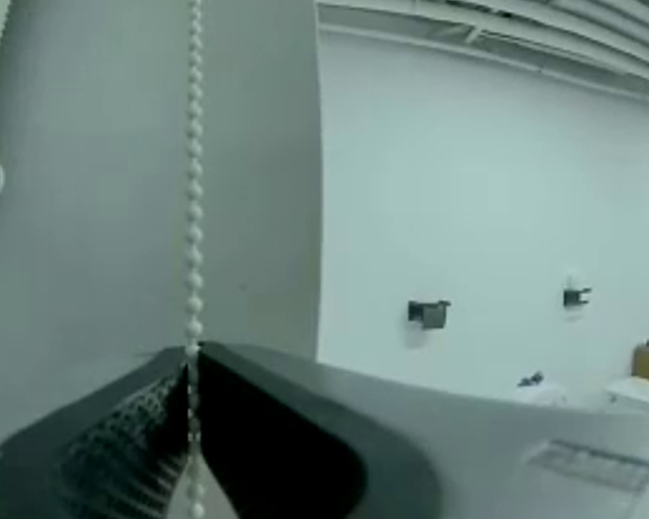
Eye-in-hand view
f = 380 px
Estimate the distance between the camera and the spot at (176, 124).
Answer: It's about 202 millimeters away.
Estimate the distance between the camera and the spot at (344, 387).
Answer: It's about 94 millimeters away.
Estimate the distance between the camera and the spot at (289, 262).
Answer: It's about 225 millimeters away.
Estimate the distance between the camera and the spot at (164, 211).
Answer: It's about 201 millimeters away.
